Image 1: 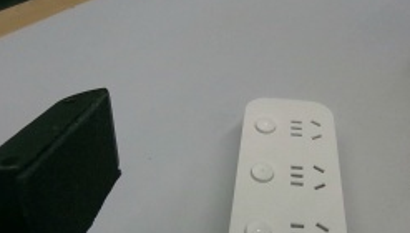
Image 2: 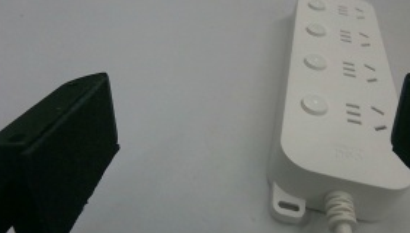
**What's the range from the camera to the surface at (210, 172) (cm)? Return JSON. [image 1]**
{"estimate_cm": 27.1}

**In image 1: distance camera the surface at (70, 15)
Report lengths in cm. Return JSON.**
{"estimate_cm": 45.6}

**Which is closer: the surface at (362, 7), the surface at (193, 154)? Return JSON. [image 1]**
{"estimate": "surface at (193, 154)"}

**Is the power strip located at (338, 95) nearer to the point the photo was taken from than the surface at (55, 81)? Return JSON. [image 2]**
{"estimate": true}

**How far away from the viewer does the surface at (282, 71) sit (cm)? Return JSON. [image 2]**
{"estimate_cm": 23.3}

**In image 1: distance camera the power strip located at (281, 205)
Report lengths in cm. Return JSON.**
{"estimate_cm": 21.3}

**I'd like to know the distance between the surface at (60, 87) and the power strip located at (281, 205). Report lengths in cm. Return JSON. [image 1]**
{"estimate_cm": 24.4}

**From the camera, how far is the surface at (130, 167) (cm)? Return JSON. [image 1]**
{"estimate_cm": 28.0}

